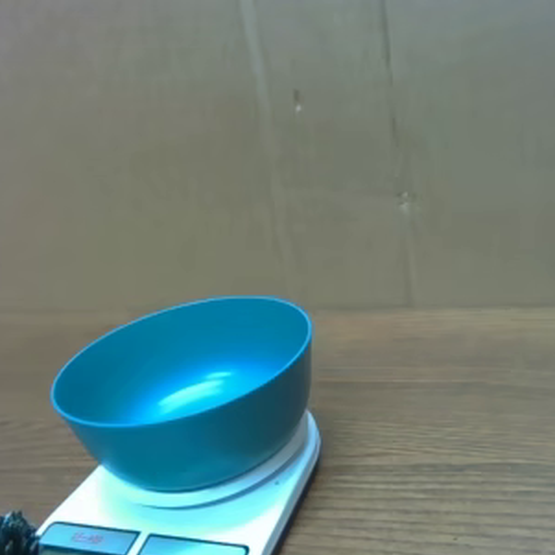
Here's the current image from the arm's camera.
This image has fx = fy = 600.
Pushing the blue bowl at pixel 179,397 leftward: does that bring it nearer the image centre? no
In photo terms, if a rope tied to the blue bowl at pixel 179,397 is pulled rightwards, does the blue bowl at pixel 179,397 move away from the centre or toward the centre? toward the centre
